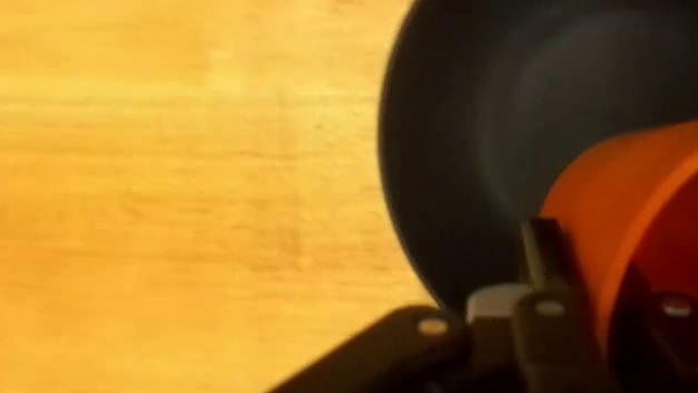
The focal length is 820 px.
Find the distance between the bowl at pixel (598, 63) and the camera. (Unit: cm) Leave out the unit.
30.9

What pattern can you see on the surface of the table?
Wood grain

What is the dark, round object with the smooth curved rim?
It looks like a dark plate or shallow bowl.

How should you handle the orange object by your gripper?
Hold it firmly but gently by its wall, and keep it from knocking against the dark dish.

